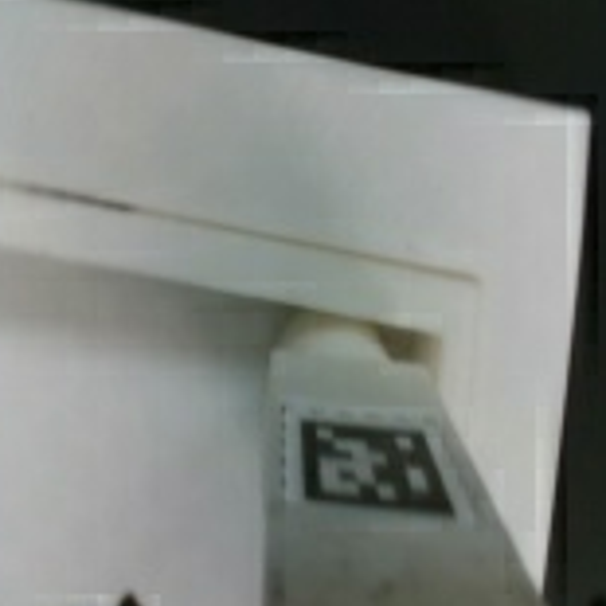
camera depth of the spot at pixel (420, 25): 14.7 cm
range the spot at pixel (60, 420) to the spot at pixel (541, 224): 11.2 cm
closest between the spot at pixel (197, 21) and the spot at pixel (111, 84): The spot at pixel (111, 84)
the spot at pixel (1, 228) depth from viewpoint: 11.8 cm
farther one between the spot at pixel (541, 224) and the spot at pixel (60, 420): The spot at pixel (60, 420)
depth to the spot at pixel (498, 326): 12.6 cm
